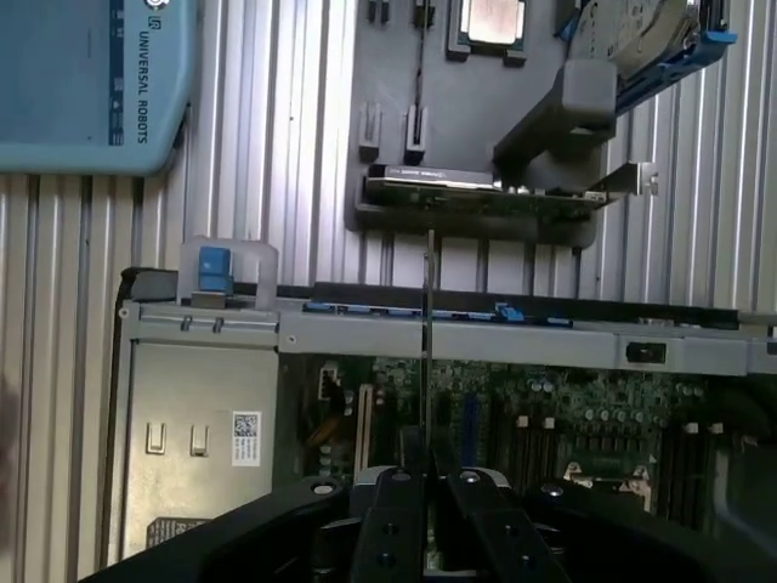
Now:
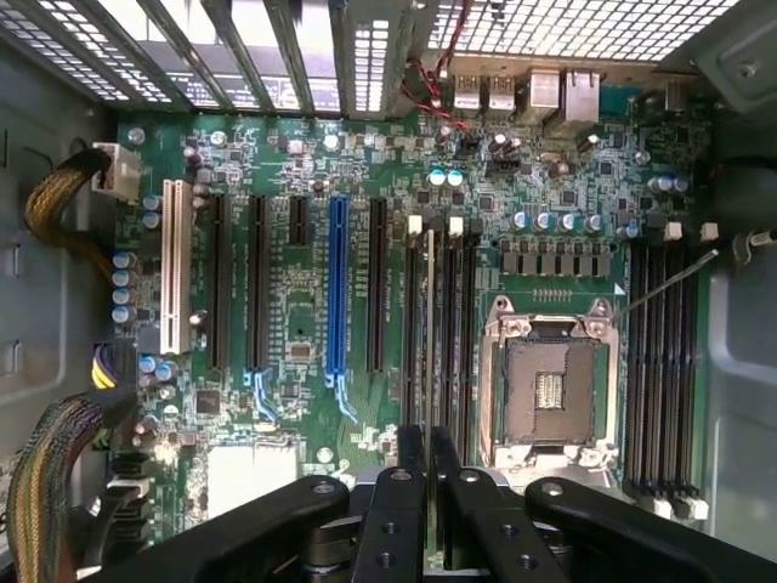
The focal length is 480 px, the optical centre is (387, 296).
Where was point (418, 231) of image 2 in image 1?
[525, 425]
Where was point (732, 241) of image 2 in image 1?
[732, 435]
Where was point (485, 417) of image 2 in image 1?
hidden
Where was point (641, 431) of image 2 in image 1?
hidden
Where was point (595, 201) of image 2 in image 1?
[639, 399]
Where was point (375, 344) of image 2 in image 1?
hidden
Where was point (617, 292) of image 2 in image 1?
[651, 460]
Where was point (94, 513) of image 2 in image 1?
out of view
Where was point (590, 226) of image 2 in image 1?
[635, 419]
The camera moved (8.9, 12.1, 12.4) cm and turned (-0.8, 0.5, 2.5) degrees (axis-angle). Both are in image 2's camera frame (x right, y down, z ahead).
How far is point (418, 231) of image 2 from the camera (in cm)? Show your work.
Match in image 1: (525, 425)
Lens distortion: small
With the camera's turn undone = (525, 425) rotated by (0.8, -0.5, -2.5) degrees = (525, 412)
Shift in y = 412 - 231 = 181 px
Pixels from centre = 412 - 296 = 116 px
Depth = (focal length * move down - pixels from centre * move ahead) / shift = (480 * 12.1 - 116 * 12.4) / 181 = (5808 - 1438.4) / 181 = 4369.6 / 181 = 24.1 cm
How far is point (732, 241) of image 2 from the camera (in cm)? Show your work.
Match in image 1: (732, 435)
Lens distortion: small
With the camera's turn undone = (732, 435) rotated by (0.8, -0.5, -2.5) degrees = (730, 412)
Shift in y = 412 - 241 = 171 px
Pixels from centre = 412 - 296 = 116 px
Depth = (focal length * move down - pixels from centre * move ahead) / shift = (480 * 12.1 - 116 * 12.4) / 171 = (5808 - 1438.4) / 171 = 4369.6 / 171 = 25.6 cm
